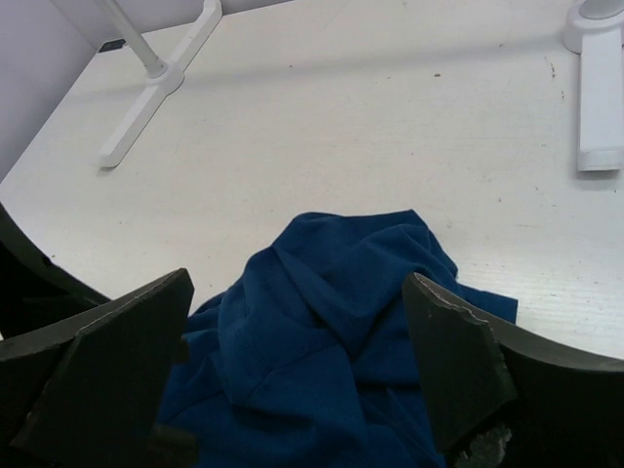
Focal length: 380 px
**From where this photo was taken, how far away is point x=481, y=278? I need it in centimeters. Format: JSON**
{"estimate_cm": 29.9}

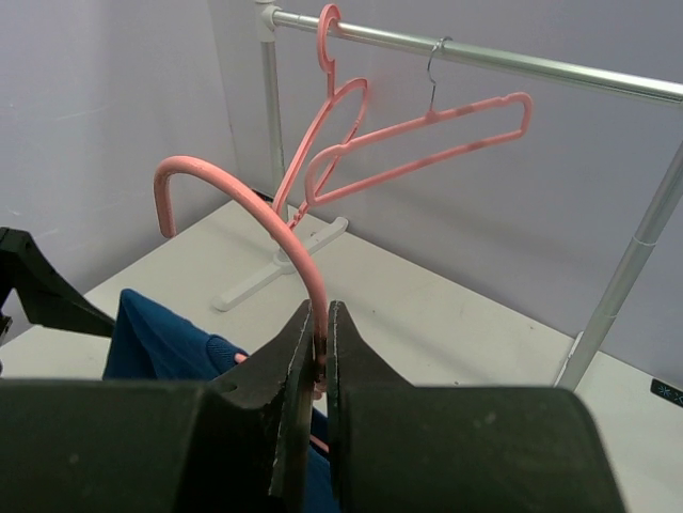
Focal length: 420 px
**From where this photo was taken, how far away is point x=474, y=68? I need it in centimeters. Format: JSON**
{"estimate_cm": 63.3}

